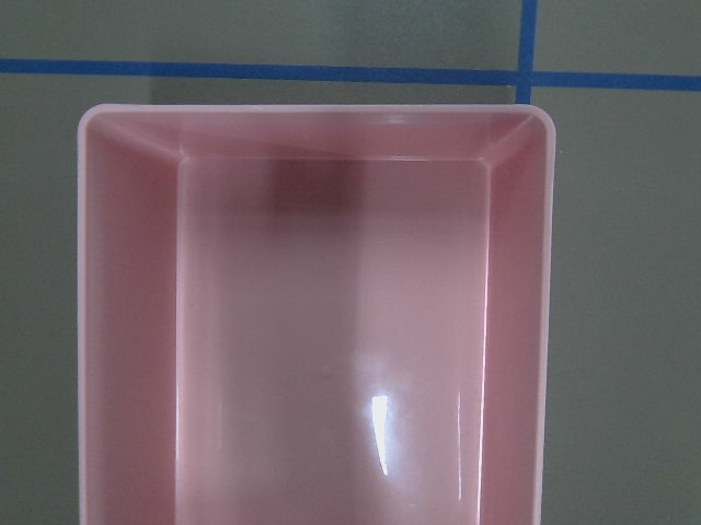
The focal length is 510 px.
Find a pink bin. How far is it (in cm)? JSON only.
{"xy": [312, 281], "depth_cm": 36.2}
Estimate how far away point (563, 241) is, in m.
0.351
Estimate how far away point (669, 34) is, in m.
0.340
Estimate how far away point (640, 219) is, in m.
0.347
